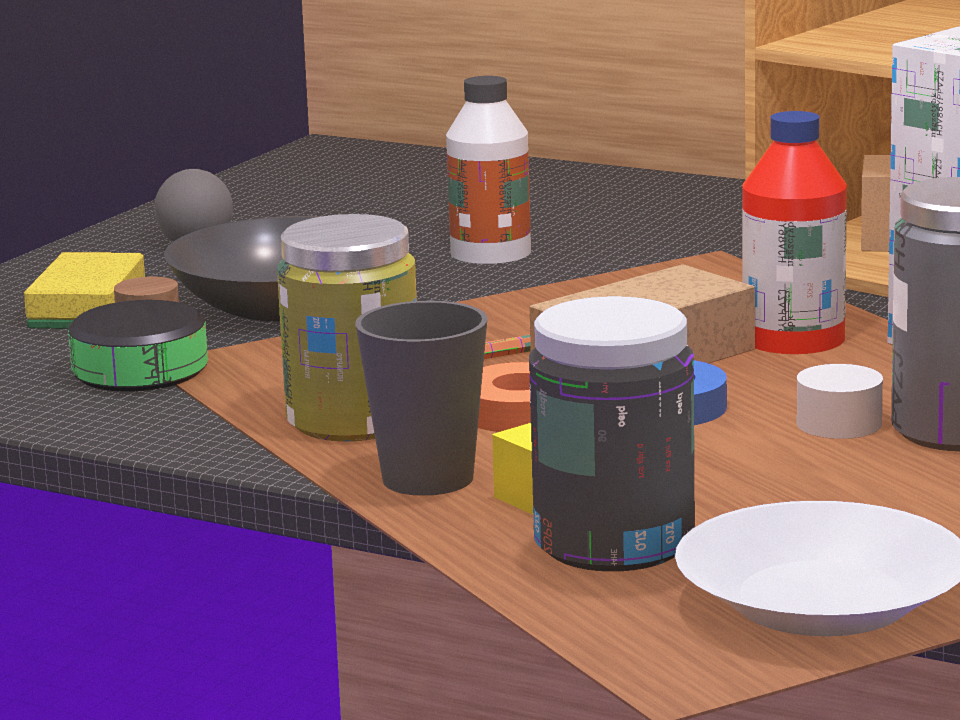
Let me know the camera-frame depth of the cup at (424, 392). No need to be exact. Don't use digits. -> One hundred forty-four centimetres.
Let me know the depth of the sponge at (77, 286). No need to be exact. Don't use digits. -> One hundred seventy-eight centimetres.
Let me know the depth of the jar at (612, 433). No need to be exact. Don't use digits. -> One hundred thirty-three centimetres.
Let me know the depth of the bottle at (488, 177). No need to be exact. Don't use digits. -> One hundred eighty-seven centimetres.
